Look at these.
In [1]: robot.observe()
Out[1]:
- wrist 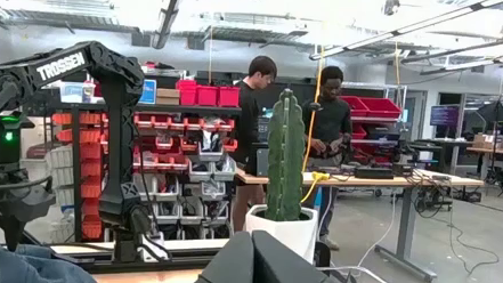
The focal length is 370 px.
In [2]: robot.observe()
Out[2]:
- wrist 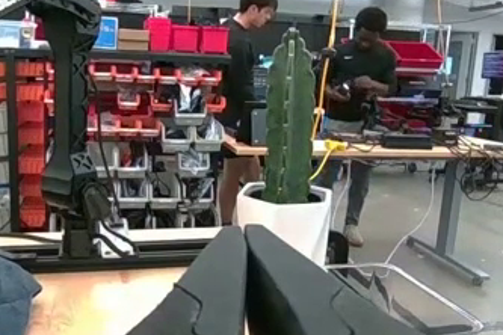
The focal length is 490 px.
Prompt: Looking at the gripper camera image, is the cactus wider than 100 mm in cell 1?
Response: No

